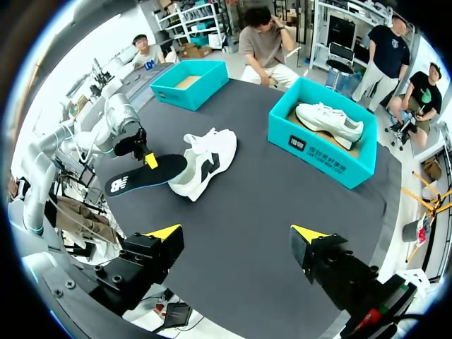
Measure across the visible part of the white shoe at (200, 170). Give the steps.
Real size ≈ 25.2 cm
Endpoints: (191, 199), (215, 129)
Size in the image = sqrt((215 - 191)^2 + (199 - 129)^2) = 74 px
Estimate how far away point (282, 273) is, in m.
0.356
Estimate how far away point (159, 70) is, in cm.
111.0
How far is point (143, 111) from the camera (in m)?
0.783
